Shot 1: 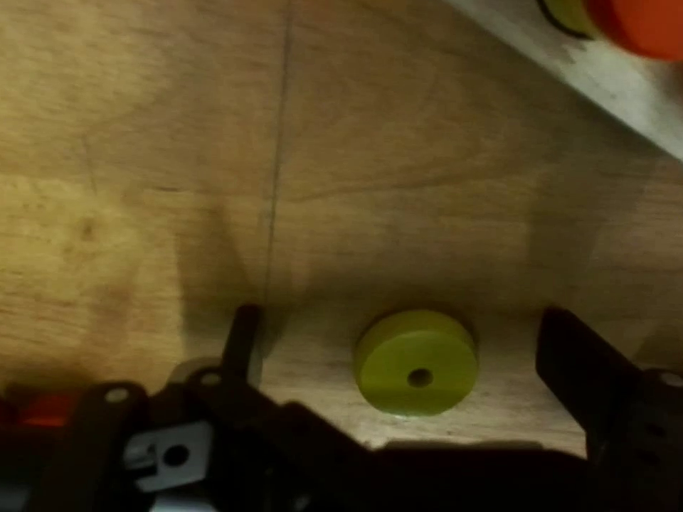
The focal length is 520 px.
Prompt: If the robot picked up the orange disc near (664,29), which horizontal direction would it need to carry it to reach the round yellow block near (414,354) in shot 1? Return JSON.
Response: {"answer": "left"}

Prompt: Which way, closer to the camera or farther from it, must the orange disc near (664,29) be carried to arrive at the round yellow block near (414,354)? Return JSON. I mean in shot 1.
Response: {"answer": "farther"}

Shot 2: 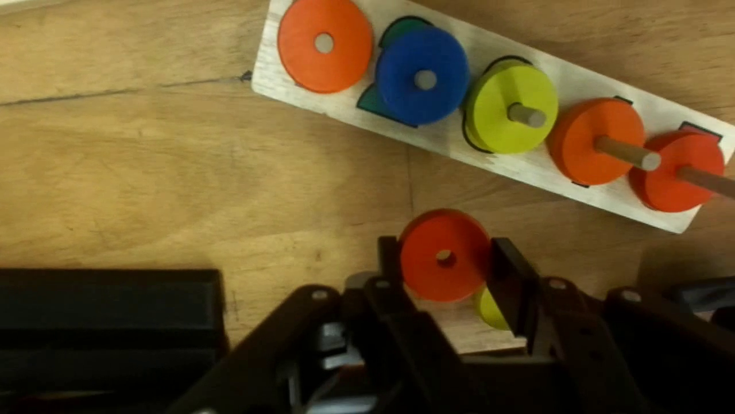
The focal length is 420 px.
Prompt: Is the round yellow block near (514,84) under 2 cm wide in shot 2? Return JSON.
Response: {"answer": false}

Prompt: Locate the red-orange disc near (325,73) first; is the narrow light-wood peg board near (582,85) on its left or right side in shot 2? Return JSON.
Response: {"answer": "right"}

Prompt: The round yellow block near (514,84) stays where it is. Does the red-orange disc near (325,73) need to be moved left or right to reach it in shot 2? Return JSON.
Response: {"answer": "right"}

